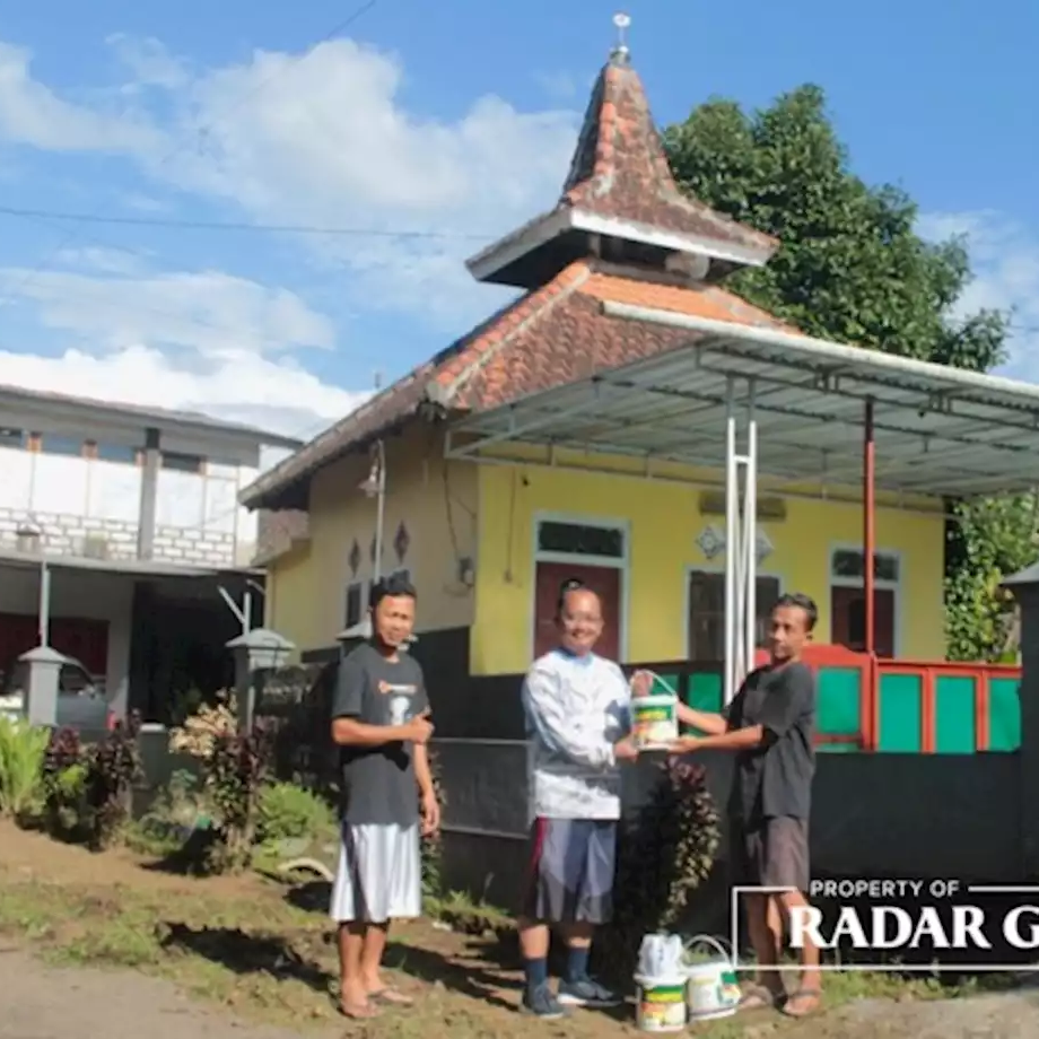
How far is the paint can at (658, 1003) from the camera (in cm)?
602.0
